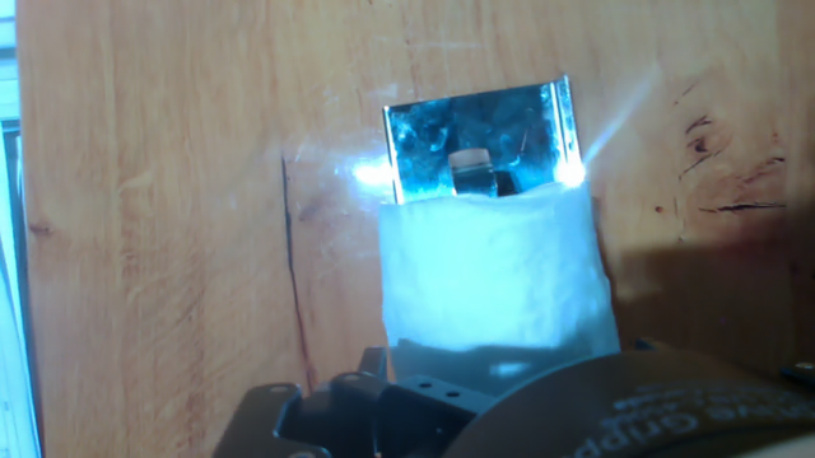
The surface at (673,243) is 0.0 cm above the tabletop.
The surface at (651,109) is 0.0 cm above the tabletop.
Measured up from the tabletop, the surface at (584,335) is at 10.4 cm.
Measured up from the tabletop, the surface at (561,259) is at 10.7 cm.
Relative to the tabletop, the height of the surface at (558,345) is 11.1 cm.
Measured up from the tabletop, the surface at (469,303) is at 11.8 cm.
